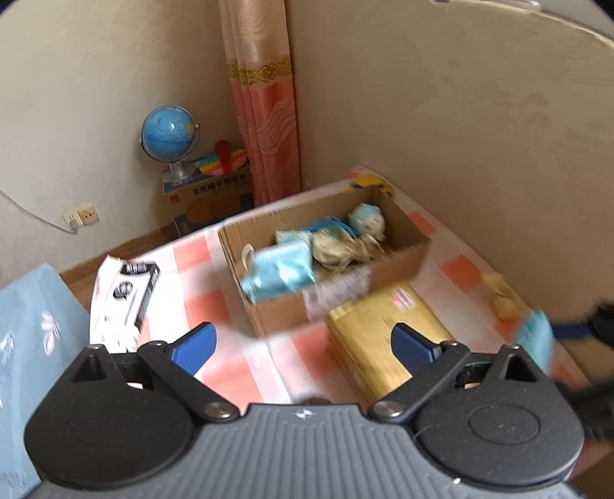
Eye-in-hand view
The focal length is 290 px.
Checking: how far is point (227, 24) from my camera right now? 583mm
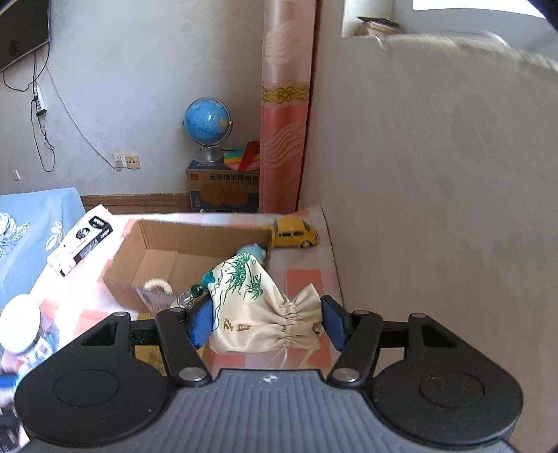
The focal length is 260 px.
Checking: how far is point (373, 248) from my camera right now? 287mm
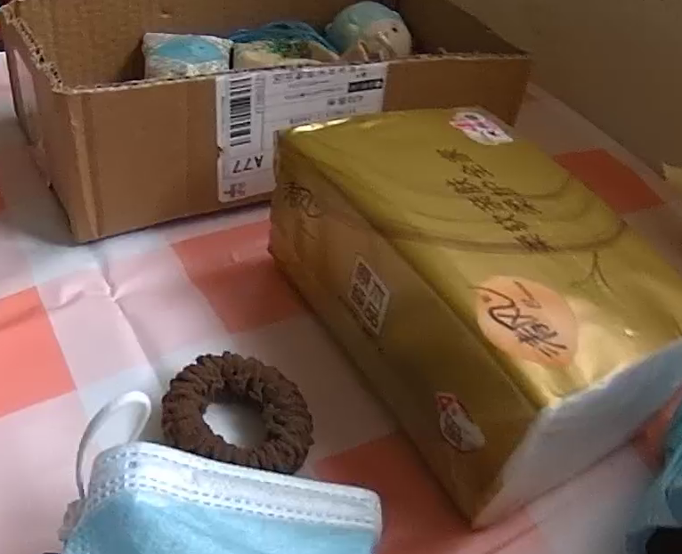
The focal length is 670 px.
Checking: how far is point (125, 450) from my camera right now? 125mm
